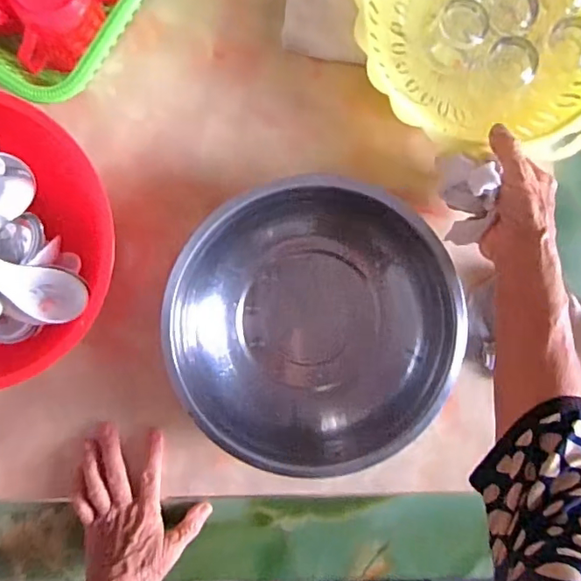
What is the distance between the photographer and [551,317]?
15.18 inches

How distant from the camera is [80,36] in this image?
0.45m

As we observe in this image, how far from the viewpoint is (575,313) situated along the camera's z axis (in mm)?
529

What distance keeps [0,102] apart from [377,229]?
0.34 meters

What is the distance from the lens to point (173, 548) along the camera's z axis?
50.8cm

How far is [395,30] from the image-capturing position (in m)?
0.51

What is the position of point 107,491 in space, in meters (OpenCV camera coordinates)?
(-0.177, 0.194, 0.513)

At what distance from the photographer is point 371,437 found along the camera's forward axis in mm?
488

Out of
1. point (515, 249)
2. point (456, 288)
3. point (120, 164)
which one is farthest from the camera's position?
point (120, 164)

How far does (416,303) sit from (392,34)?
259mm

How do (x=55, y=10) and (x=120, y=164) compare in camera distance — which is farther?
(x=120, y=164)

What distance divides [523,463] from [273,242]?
0.28m

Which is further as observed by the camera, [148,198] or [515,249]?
[148,198]

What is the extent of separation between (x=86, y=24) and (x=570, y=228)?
1.643 feet

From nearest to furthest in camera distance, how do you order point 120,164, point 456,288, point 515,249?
point 515,249, point 456,288, point 120,164

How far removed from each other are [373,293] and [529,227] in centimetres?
15.5

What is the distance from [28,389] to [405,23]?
517 mm

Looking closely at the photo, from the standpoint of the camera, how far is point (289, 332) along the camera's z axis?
53.7cm

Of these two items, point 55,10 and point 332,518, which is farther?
point 332,518

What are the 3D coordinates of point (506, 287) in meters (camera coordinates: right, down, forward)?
(0.172, -0.002, 0.422)

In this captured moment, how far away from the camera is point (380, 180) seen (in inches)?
20.55

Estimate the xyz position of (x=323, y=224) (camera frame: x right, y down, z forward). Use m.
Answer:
(0.031, -0.062, 0.495)

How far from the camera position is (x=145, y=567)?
0.49 metres
